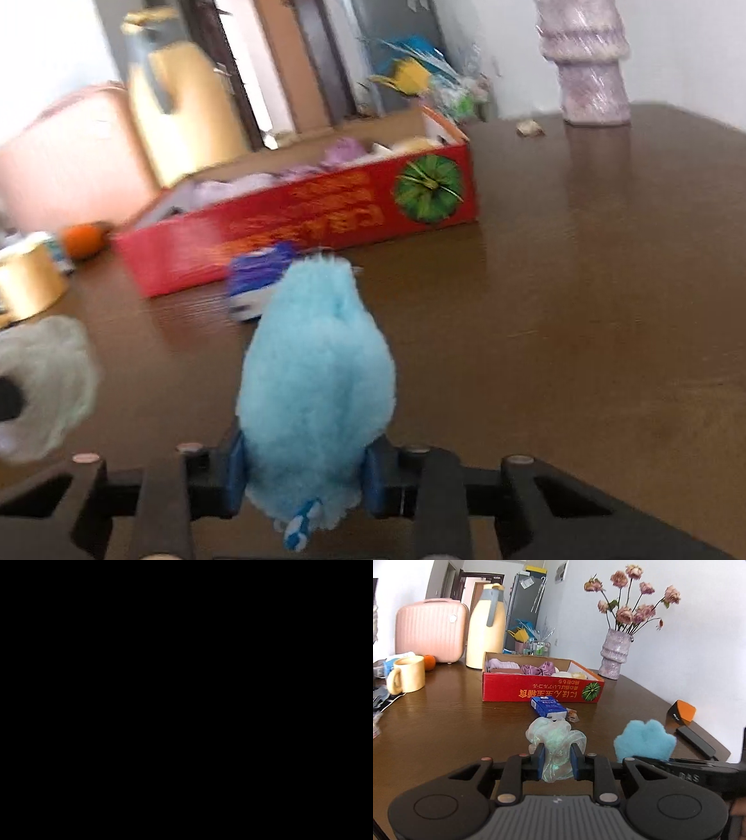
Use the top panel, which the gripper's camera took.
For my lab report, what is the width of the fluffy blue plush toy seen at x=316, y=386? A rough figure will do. 4 centimetres.
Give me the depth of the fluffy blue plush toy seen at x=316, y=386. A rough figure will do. 11 centimetres.
